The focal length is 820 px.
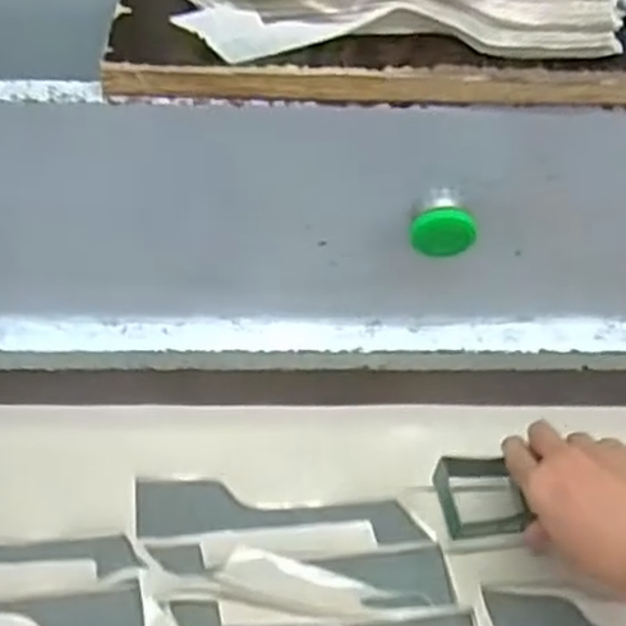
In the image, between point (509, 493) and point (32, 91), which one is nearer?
point (32, 91)

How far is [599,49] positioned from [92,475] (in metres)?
0.452

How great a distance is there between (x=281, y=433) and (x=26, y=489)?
0.194 metres

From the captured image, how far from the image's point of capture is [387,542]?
1.944 ft

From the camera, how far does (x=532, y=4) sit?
401mm

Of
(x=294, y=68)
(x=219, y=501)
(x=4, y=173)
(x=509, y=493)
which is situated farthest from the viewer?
(x=4, y=173)

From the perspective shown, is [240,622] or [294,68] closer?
[294,68]

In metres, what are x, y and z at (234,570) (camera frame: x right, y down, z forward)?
(-0.053, 0.176, 0.563)

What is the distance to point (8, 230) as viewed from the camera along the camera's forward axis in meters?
0.773

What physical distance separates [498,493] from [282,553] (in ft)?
0.522

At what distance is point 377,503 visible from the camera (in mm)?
605

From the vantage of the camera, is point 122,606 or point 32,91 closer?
point 32,91

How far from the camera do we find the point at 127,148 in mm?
789

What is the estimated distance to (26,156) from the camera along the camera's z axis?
76.1cm

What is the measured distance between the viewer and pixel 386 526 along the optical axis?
1.965 ft

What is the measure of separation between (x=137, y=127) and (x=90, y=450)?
1.062 feet

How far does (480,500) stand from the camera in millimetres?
547

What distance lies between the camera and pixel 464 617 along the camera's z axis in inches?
21.72

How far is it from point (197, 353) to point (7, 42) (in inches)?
10.15

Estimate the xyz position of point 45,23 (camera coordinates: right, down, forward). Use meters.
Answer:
(-0.188, -0.204, 0.584)

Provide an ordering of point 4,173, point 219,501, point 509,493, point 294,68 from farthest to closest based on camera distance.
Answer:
1. point 4,173
2. point 219,501
3. point 509,493
4. point 294,68

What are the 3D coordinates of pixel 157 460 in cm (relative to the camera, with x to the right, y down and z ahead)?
(-11.6, 11.0, 61.9)

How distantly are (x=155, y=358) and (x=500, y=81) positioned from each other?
0.301 metres
